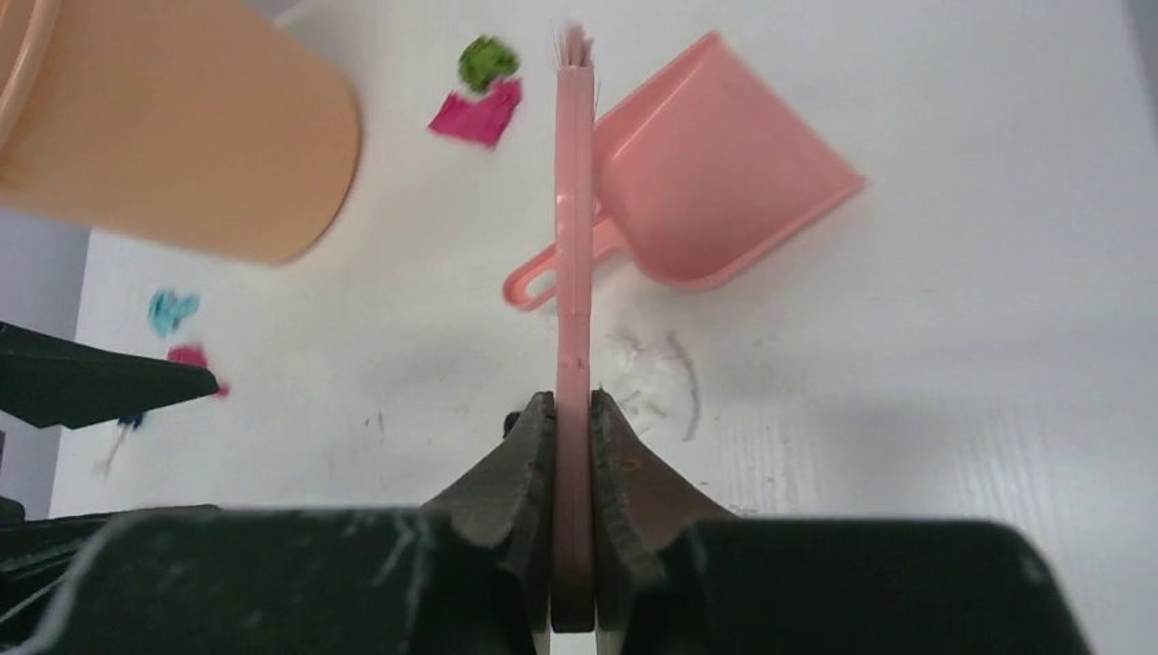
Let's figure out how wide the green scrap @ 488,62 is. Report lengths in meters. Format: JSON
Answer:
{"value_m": 0.04}
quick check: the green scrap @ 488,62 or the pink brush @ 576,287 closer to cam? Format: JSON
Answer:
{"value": "pink brush"}
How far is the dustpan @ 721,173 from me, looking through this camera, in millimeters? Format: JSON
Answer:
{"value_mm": 360}
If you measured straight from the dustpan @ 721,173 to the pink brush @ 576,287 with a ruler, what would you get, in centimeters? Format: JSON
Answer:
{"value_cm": 27}
